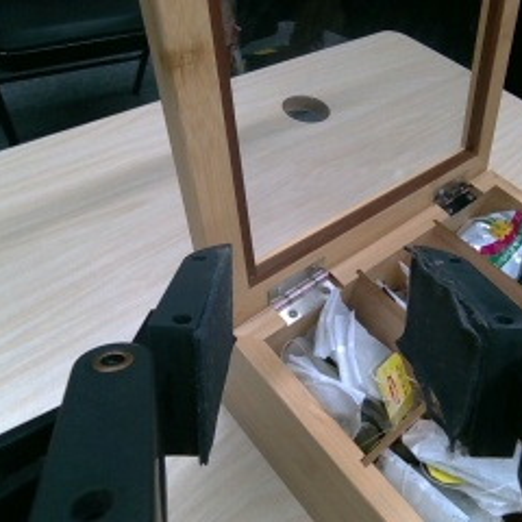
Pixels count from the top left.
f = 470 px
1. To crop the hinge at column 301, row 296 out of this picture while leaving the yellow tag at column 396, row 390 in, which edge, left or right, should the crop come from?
left
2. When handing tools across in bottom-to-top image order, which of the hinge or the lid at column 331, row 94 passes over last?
the lid
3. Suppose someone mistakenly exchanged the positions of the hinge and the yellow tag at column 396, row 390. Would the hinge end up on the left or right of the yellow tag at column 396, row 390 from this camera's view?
right
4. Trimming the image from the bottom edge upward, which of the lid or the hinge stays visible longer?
the lid
